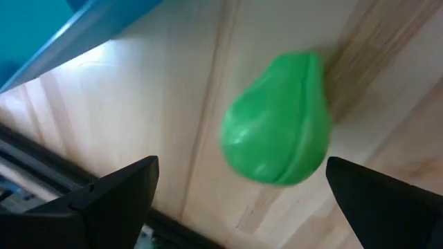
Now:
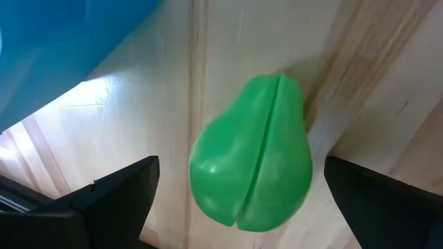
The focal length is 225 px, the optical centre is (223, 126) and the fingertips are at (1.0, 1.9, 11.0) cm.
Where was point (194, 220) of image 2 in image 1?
[195, 180]
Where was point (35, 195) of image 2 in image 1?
[40, 148]
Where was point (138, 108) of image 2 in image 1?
[158, 73]
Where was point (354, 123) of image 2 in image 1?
[357, 101]
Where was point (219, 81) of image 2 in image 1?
[242, 55]
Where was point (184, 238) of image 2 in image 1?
[182, 200]
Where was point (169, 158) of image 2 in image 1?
[180, 123]
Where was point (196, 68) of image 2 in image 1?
[223, 41]
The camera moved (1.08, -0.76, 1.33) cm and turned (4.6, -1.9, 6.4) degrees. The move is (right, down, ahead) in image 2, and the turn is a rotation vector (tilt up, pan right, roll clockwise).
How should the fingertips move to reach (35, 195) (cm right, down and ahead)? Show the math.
In image 1: (40, 148)
Lens distortion: small
Without the rotation = (40, 148) rotated by (-4.6, 1.9, -6.4) degrees = (54, 185)
Disparity in x = 54 − 35 = 19 px
Pixels from centre = 54 − 223 = -169 px
Depth = (focal length × move right − pixels from centre × move ahead) / disparity = (225 × 1.08 − (-169) × 1.33) / 19 = (243 − (-224.77)) / 19 = 467.77 / 19 = 24.6 cm
Right of the camera ≈ -20.9 cm
Down from the camera ≈ 7.6 cm
Offset = (right, down, depth) − fingertips = (-20.9, 7.6, 24.6) − (1.0, 1.9, 11.0) = (-21.9, 5.7, 13.6) cm
Is that point where the fingertips would close? no
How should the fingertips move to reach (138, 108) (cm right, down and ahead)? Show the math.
In image 1: (158, 73)
Lens distortion: small
Without the rotation = (158, 73) rotated by (-4.6, 1.9, -6.4) degrees = (162, 99)
Disparity in x = 162 − 138 = 24 px
Pixels from centre = 162 − 223 = -61 px
Depth = (focal length × move right − pixels from centre × move ahead) / disparity = (225 × 1.08 − (-61) × 1.33) / 24 = (243 − (-81.13)) / 24 = 324.13 / 24 = 13.5 cm
Right of the camera = (x − centre x) × depth / focal length = (138 − 223) × 13.5 / 225 = -5.1 cm
Down from the camera = (y − centre y) × depth / focal length = (108 − 126) × 13.5 / 225 = -1.1 cm
Offset = (right, down, depth) − fingertips = (-5.1, -1.1, 13.5) − (1.0, 1.9, 11.0) = (-6.1, -3.0, 2.5) cm
Is that point where the fingertips would close? no
